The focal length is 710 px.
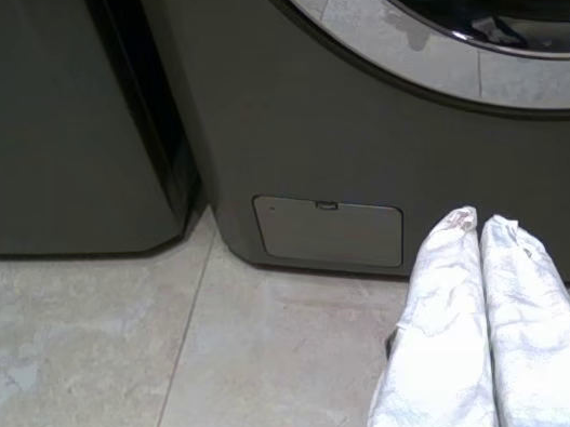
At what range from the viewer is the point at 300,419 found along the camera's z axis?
0.764 metres

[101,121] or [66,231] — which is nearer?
[101,121]

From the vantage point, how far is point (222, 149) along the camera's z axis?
724 millimetres

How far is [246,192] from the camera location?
0.769 metres

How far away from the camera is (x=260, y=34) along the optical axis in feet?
1.955

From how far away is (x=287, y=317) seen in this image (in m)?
0.848

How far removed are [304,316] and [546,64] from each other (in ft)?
1.390

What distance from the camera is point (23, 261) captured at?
0.939 meters

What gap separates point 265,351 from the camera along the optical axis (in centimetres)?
82.4

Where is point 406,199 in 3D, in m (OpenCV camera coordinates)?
(0.123, -0.015, 0.721)

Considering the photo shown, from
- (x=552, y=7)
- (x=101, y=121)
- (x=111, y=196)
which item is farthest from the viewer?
(x=111, y=196)

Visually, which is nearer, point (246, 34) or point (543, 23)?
point (543, 23)

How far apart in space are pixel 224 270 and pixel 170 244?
3.21 inches

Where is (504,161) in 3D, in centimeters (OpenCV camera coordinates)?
(20.6, -5.0, 65.7)

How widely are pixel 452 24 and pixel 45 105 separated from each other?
1.278 ft

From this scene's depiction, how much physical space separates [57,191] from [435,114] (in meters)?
0.423

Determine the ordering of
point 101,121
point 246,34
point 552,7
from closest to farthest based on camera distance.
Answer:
point 552,7, point 246,34, point 101,121

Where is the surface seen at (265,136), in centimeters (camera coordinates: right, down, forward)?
(-1.6, -7.1, 69.3)

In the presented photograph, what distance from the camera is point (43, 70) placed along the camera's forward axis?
2.267 feet

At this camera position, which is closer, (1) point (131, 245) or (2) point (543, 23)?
(2) point (543, 23)

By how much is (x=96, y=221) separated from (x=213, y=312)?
0.541 feet

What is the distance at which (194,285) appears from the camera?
892mm

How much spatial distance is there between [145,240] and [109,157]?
141 mm
